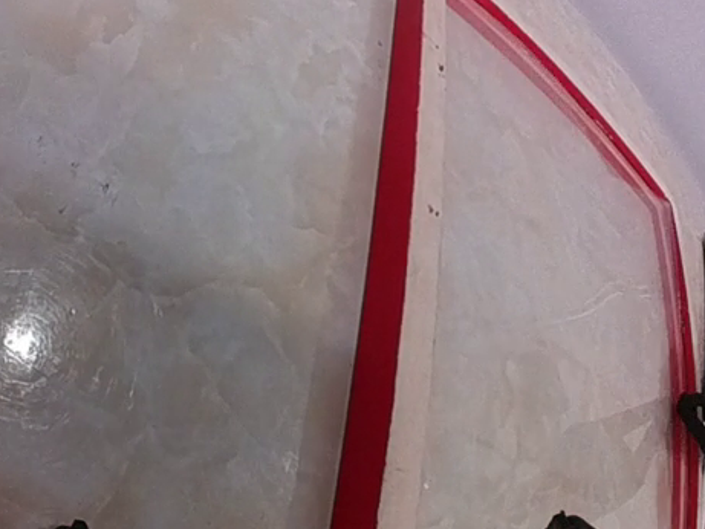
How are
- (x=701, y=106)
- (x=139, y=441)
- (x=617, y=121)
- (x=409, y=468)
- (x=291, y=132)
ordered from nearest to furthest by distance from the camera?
(x=139, y=441)
(x=409, y=468)
(x=291, y=132)
(x=617, y=121)
(x=701, y=106)

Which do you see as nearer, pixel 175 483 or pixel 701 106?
pixel 175 483

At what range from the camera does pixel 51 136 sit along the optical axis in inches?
4.93

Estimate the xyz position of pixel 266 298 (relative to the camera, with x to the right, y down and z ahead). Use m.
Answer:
(-0.025, 0.010, 0.155)

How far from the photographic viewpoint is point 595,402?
0.269 metres

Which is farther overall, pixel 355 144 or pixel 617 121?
pixel 617 121

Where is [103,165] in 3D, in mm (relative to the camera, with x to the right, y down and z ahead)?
(-66, -27, 133)

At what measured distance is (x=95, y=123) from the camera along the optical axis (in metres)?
0.135

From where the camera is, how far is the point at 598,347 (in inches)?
11.27

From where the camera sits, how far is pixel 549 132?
1.063ft

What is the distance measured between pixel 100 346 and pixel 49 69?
8.0cm

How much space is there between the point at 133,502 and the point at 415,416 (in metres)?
0.083

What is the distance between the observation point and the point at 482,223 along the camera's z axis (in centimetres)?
23.8

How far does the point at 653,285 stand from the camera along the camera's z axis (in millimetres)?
383

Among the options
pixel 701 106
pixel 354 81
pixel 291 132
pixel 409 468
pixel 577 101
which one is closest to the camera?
pixel 409 468

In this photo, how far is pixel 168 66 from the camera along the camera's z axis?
156 millimetres

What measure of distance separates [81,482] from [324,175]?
0.124 m

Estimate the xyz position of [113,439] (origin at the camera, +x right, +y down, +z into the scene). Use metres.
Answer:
(-0.056, 0.041, 0.115)

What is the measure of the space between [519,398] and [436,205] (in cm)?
9.3

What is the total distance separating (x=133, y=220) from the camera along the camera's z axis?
0.135 m

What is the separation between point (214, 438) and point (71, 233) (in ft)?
0.212

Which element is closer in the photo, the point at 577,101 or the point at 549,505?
the point at 549,505

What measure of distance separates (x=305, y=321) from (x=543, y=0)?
1.339ft
